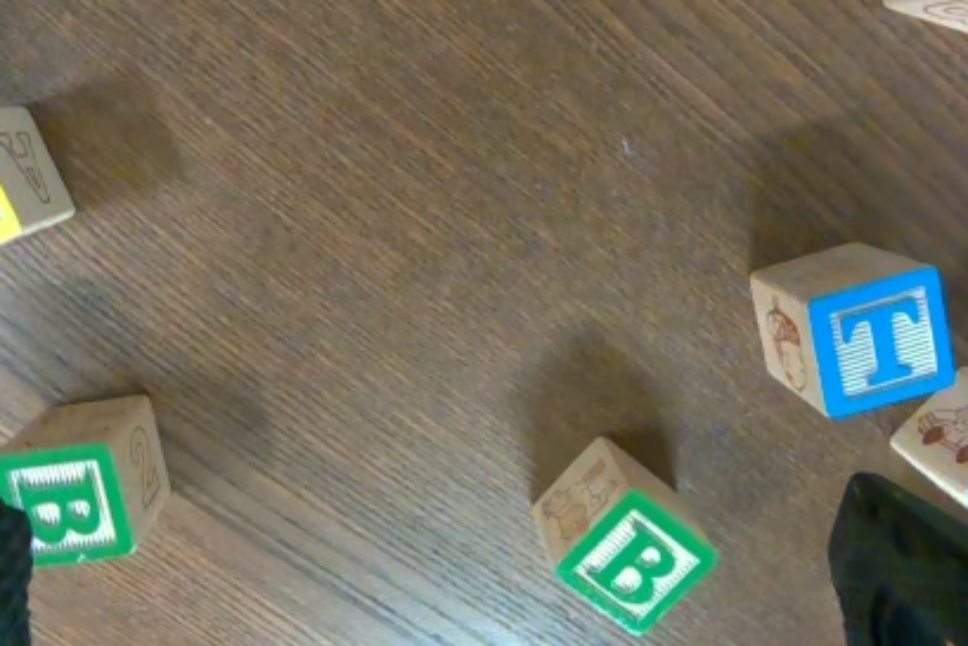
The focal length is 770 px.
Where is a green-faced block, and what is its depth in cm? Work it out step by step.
Location: (79, 472)
Endpoints: (66, 408), (96, 559)
Span in the image = √((96 - 66)² + (559 - 408)²) = 154 px
Real span ≈ 4.0 cm
Distance = focal length · real span / span in the image = 770 · 4.0 / 154 = 20.0 cm
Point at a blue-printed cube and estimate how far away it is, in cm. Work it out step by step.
Location: (850, 320)
Endpoints: (835, 250), (874, 408)
Span in the image = √((874 - 835)² + (408 - 250)²) = 163 px
Real span ≈ 4.0 cm
Distance = focal length · real span / span in the image = 770 · 4.0 / 163 = 18.9 cm
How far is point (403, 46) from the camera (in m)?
0.193
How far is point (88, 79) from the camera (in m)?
0.194
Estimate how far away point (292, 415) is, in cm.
21.2
